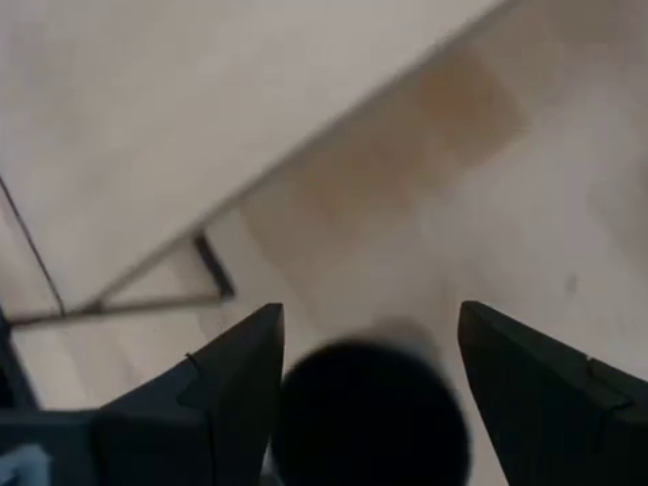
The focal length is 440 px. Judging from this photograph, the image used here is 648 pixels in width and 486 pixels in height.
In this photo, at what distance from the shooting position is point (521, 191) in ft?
0.889

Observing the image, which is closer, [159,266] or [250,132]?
[250,132]

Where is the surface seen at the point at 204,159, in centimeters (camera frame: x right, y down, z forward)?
(-4.5, -3.1, 16.4)

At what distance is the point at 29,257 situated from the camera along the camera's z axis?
0.176m

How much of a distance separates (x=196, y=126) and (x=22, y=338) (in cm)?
31.0

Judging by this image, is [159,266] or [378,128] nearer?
[378,128]

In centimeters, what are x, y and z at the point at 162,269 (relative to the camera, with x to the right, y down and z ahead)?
(-12.3, 2.0, 33.2)

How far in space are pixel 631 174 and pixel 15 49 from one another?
326mm

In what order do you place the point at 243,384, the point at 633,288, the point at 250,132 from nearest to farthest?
the point at 243,384
the point at 250,132
the point at 633,288

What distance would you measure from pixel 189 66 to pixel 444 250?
0.613 ft

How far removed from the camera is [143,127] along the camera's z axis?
17.1 centimetres

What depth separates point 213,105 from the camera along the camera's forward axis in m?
0.163

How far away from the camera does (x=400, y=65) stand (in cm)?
14.7

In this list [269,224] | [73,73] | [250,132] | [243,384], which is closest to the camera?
[243,384]

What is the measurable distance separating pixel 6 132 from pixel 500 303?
0.275m

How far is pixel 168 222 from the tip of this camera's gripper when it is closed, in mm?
95

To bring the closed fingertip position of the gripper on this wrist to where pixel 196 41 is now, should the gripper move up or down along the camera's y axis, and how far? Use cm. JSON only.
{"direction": "up", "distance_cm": 9.6}

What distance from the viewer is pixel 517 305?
0.882 ft

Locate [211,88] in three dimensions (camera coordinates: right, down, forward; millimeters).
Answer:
(-42, -58, 164)

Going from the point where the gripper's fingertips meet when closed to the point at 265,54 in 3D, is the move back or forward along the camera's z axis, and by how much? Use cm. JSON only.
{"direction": "forward", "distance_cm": 5.0}

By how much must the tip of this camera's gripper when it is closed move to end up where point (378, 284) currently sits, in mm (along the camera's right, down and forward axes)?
(25, 9, 182)

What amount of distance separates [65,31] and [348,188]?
178 mm

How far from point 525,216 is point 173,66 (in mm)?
216

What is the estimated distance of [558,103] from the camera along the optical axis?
0.878 ft

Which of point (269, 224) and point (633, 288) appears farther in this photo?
point (269, 224)

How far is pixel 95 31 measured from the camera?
17.8 centimetres

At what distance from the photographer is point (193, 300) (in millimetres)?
324
